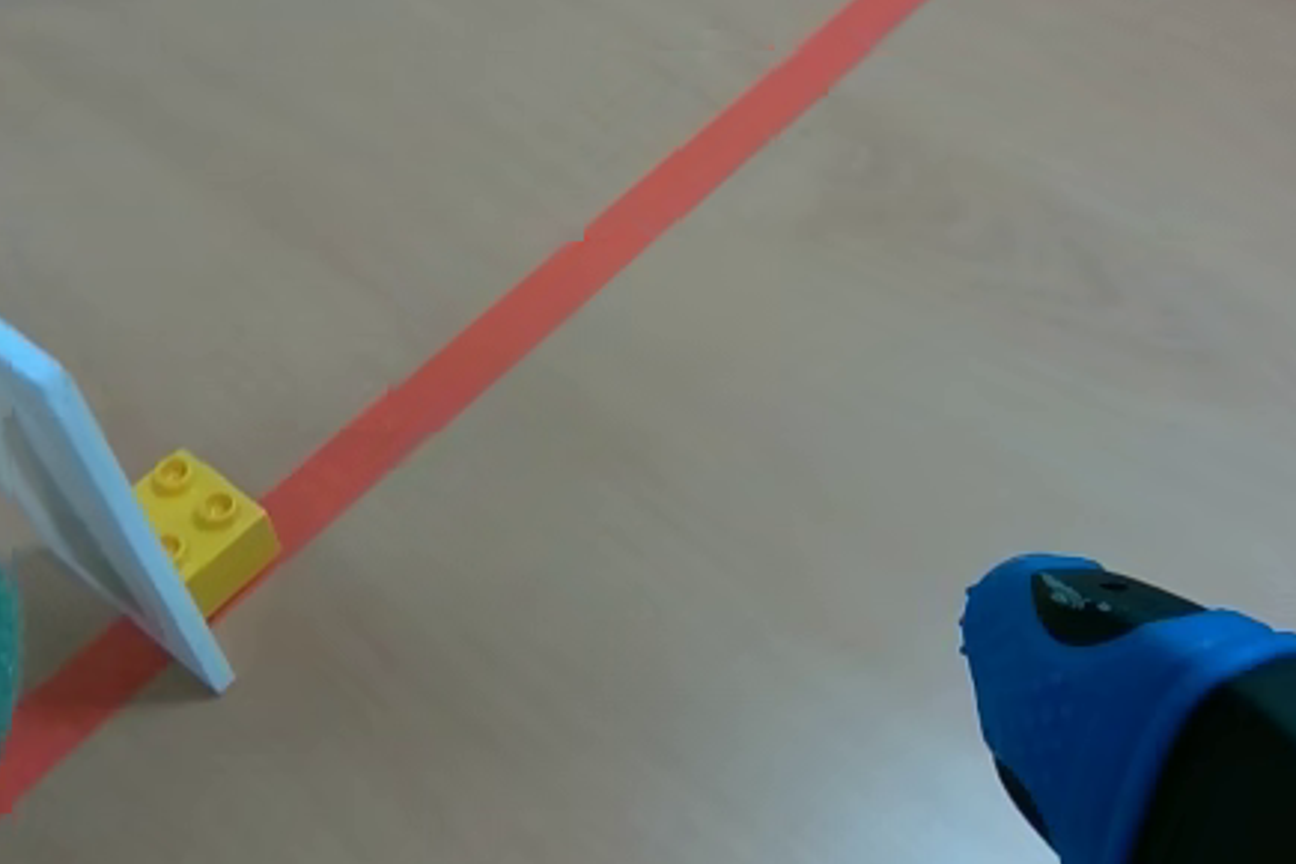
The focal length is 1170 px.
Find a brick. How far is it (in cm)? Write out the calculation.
Pixel: (204, 525)
Edges: (168, 457), (246, 581)
Size in pixels = √((246 − 168)² + (581 − 457)²) = 146 px
Real size ≈ 3.8 cm
Distance from the camera = focal length × real size ÷ size in pixels = 1170 × 3.8 ÷ 146 = 30.5 cm
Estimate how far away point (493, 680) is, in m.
0.292
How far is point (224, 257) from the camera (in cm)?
36.2
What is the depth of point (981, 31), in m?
0.415
